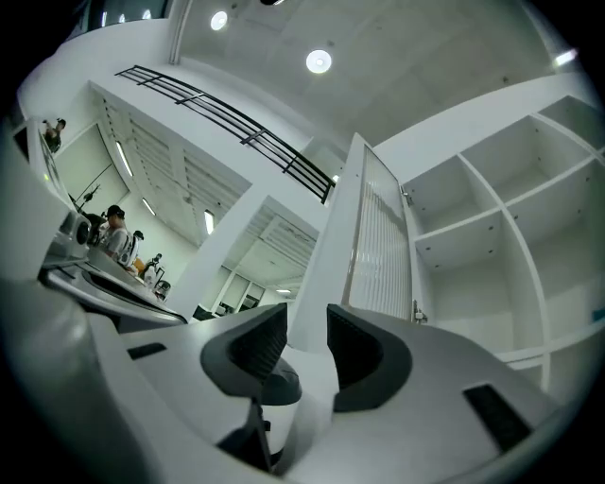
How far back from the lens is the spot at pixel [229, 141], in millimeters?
1507 millimeters
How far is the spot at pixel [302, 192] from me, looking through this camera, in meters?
1.836 meters
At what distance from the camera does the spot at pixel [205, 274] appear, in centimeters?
99.2 centimeters
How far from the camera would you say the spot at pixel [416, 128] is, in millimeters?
1127 millimeters
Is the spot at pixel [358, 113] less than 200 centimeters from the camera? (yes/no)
no
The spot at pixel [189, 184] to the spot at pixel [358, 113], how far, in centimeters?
428.7 centimeters
